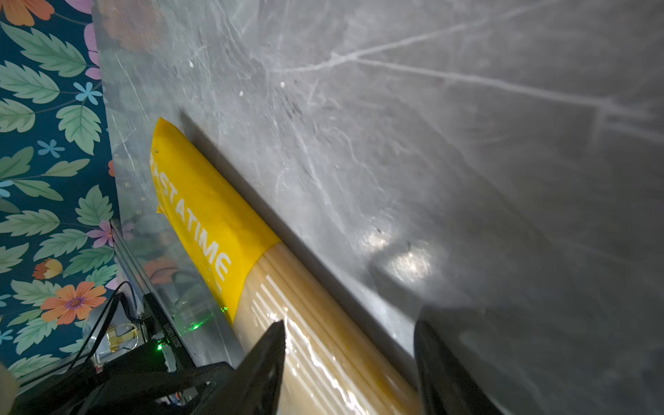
<question>What is the distance between point (564, 143) and point (451, 154), measured point to point in inches? Roughly is fine. Format: JSON</question>
<answer>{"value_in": 1}</answer>
<question>Point (263, 57) closer than point (592, 130)? Format: JSON</question>
<answer>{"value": false}</answer>
<question>What depth would a depth sensor at the camera report for point (451, 154) in inches? Roughly is fine. Format: JSON</question>
<answer>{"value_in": 3}</answer>
